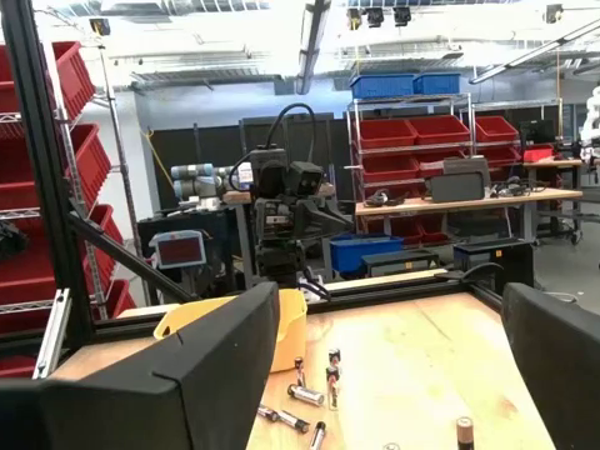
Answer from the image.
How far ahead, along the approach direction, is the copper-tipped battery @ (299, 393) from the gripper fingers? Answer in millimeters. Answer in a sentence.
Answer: Depth-wise, along the approach, the copper-tipped battery @ (299, 393) lies in front of the fingers by 291 mm.
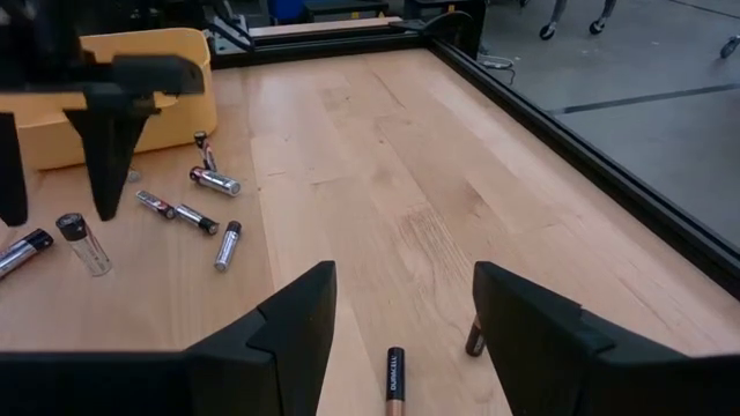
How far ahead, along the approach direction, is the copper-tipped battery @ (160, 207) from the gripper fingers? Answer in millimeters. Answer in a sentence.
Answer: Depth-wise, along the approach, the copper-tipped battery @ (160, 207) lies in front of the fingers by 194 mm.
